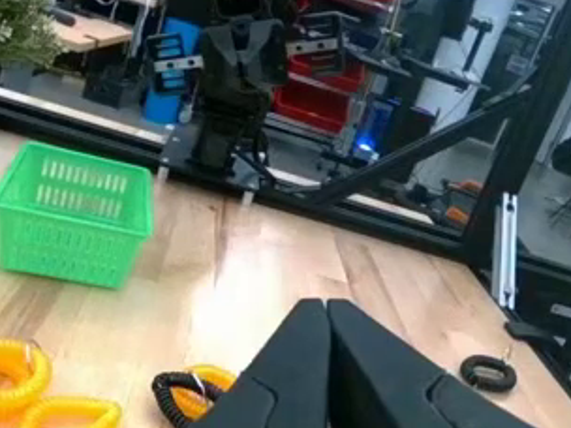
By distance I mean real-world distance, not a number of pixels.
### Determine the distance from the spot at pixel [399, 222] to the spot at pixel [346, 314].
76.3 centimetres.

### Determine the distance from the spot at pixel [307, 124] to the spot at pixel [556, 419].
409.0 centimetres.

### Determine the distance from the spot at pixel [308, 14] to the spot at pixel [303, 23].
1.3 centimetres.

